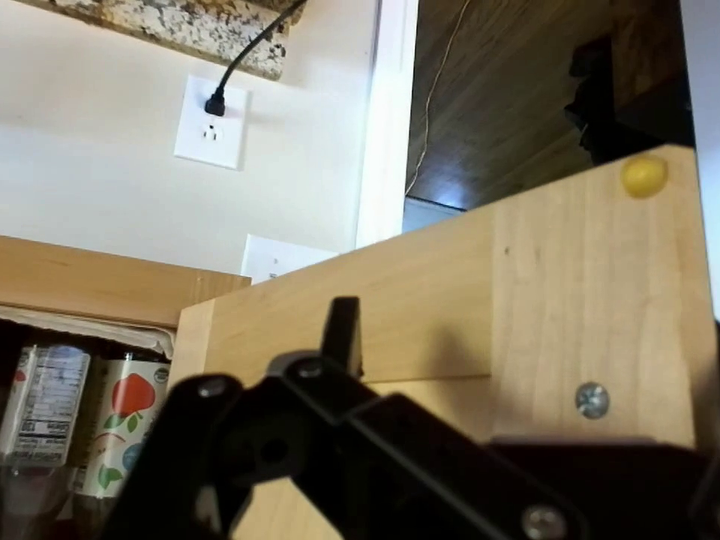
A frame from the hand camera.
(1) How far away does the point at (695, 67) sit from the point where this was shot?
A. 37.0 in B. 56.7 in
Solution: B. 56.7 in
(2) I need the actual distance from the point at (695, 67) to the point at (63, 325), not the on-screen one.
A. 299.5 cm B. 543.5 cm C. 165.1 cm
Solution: C. 165.1 cm
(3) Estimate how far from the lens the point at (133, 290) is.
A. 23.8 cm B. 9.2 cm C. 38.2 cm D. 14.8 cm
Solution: C. 38.2 cm
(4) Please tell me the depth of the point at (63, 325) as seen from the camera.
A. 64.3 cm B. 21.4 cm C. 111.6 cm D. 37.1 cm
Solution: D. 37.1 cm
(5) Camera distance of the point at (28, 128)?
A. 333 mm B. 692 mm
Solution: B. 692 mm
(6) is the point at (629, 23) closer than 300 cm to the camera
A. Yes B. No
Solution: A. Yes
